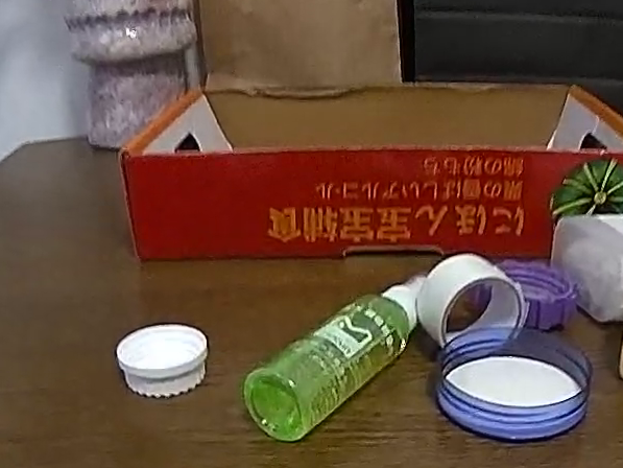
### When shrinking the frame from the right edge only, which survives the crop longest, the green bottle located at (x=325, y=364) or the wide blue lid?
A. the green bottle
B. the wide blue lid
A

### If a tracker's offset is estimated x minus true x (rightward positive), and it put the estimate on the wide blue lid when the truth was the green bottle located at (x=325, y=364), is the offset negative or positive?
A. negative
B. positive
B

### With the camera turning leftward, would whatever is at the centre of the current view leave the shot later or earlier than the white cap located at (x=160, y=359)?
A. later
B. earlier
B

